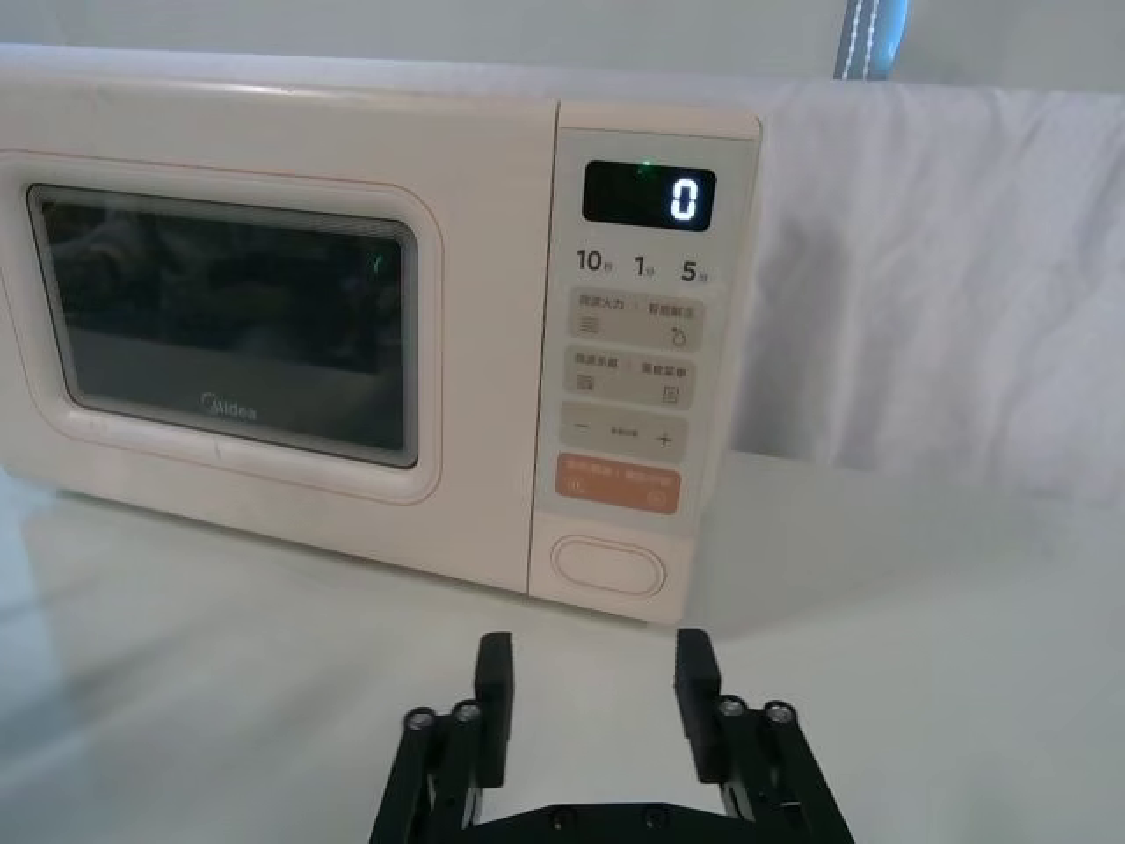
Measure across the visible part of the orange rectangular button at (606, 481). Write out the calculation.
Real size: about 5.8 cm
Endpoints: (557, 472), (678, 494)
Size in pixels = sqrt((678 - 557)^2 + (494 - 472)^2) = 123 px
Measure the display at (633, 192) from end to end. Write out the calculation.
Real size: about 5.3 cm
Endpoints: (584, 188), (713, 201)
Size in pixels = sqrt((713 - 584)^2 + (201 - 188)^2) = 130 px
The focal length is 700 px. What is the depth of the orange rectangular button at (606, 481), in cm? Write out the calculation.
Distance from the camera = focal length * real size / size in pixels = 700 * 5.8 / 123 = 33.0 cm
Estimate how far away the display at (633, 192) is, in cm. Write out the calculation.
Distance from the camera = focal length * real size / size in pixels = 700 * 5.3 / 130 = 28.5 cm
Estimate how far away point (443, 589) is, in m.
0.39
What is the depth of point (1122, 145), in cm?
54.3
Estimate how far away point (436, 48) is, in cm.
73.0
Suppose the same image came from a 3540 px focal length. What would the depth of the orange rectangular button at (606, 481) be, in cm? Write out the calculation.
Distance from the camera = focal length * real size / size in pixels = 3540 * 5.8 / 123 = 166.9 cm
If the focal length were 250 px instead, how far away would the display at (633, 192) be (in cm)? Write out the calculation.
Distance from the camera = focal length * real size / size in pixels = 250 * 5.3 / 130 = 10.2 cm
